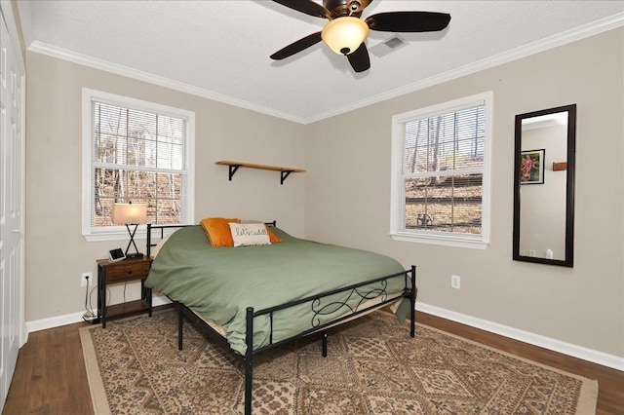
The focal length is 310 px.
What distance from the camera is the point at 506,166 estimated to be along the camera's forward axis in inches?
111

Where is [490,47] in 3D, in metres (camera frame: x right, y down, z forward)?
(1.55, -1.39, 2.70)

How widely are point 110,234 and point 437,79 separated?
3740 mm

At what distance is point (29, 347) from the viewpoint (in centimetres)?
243

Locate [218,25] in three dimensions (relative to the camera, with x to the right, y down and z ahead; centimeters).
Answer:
(-73, -142, 243)

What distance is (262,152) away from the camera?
14.4 ft

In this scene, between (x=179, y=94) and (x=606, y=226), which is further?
(x=179, y=94)

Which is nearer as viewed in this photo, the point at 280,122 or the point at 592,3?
the point at 592,3

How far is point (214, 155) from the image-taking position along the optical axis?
3904 mm

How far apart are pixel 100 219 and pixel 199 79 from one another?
1.81 m

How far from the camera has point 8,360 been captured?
1.83 m

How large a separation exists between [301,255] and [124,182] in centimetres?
211

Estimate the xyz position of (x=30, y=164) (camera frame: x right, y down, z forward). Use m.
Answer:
(-2.46, -0.38, 2.71)

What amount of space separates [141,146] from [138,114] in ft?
1.14

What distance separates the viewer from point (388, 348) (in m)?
2.50

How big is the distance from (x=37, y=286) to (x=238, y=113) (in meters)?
2.80

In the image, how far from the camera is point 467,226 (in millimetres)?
3176

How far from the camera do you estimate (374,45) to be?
2.70 metres

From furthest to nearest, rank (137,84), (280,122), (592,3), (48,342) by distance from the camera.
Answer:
1. (280,122)
2. (137,84)
3. (48,342)
4. (592,3)

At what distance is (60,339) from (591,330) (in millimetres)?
4243

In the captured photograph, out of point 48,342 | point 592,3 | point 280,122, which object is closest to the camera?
point 592,3

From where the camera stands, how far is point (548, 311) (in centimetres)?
259

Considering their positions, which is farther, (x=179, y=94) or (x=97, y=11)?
(x=179, y=94)
